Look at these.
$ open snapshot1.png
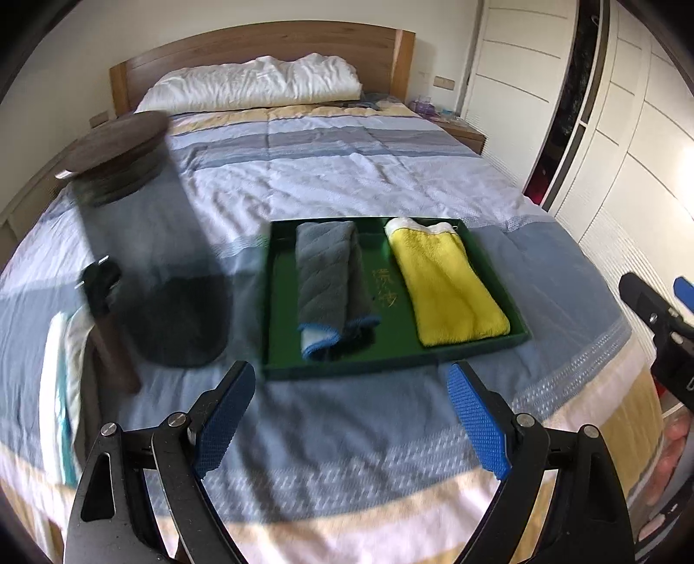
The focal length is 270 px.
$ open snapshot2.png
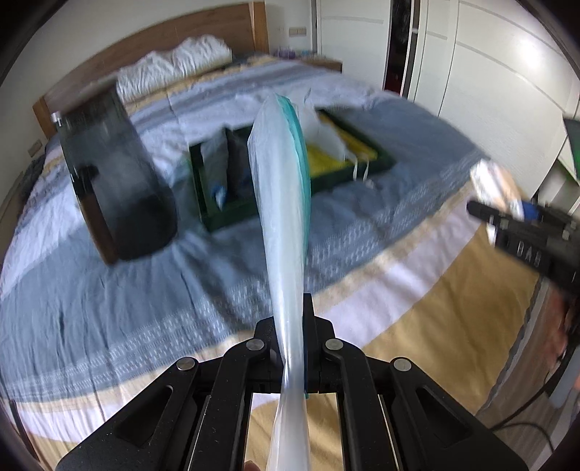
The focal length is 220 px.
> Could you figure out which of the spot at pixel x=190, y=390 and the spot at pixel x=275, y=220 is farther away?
the spot at pixel x=275, y=220
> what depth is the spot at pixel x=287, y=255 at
around 79 millimetres
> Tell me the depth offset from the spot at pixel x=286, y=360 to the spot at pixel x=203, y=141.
around 283 millimetres
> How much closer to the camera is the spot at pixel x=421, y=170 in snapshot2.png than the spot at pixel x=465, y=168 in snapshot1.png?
272 millimetres
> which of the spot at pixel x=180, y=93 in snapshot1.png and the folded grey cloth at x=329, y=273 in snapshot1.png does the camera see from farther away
the spot at pixel x=180, y=93 in snapshot1.png
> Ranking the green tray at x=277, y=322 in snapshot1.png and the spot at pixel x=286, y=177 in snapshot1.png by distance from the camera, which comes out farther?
the spot at pixel x=286, y=177 in snapshot1.png
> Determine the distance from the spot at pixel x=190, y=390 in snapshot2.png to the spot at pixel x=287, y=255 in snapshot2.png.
around 56 millimetres
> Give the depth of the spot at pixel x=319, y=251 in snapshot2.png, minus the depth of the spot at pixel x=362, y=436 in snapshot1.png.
36 millimetres
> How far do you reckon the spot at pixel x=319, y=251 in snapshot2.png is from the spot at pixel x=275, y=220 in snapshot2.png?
around 158 millimetres
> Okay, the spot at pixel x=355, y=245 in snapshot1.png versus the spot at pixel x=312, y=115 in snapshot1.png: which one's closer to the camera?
the spot at pixel x=355, y=245 in snapshot1.png
